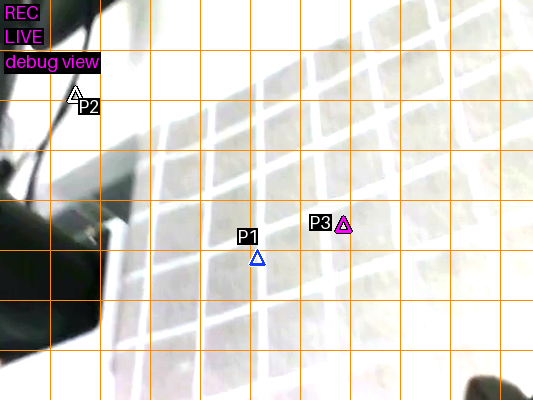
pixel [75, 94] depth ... 65cm
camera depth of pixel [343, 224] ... 37cm
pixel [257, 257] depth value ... 40cm
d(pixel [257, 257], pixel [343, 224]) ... 5cm
